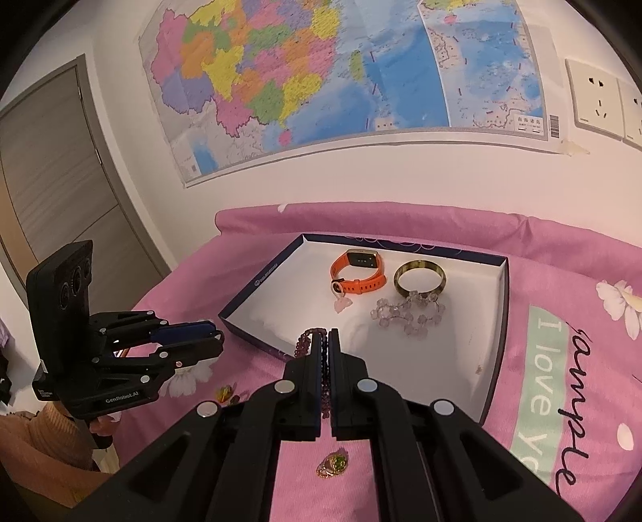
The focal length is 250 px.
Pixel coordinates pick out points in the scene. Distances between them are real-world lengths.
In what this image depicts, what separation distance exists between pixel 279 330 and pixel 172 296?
29.0cm

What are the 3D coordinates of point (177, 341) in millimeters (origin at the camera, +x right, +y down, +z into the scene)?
(-128, 56, 184)

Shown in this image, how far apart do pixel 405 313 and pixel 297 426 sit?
7.99 inches

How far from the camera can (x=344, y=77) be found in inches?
10.25

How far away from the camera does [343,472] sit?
0.470 ft

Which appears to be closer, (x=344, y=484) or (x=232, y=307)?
(x=344, y=484)

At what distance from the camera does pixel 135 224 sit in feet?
3.66

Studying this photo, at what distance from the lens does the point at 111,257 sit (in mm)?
1009

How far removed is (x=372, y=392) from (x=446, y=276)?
0.763 feet

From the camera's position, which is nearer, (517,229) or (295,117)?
(517,229)

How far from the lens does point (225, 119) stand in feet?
1.39

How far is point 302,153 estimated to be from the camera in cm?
39.3

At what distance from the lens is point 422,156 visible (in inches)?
11.34

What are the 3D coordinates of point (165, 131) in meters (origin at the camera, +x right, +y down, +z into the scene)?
(-0.498, -0.468, 0.562)

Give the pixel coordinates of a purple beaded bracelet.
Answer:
[304,341]

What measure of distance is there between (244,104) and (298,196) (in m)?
0.22

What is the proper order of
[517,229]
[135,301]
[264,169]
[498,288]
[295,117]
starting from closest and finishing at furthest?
[498,288] < [517,229] < [295,117] < [264,169] < [135,301]

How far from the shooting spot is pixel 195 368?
267mm
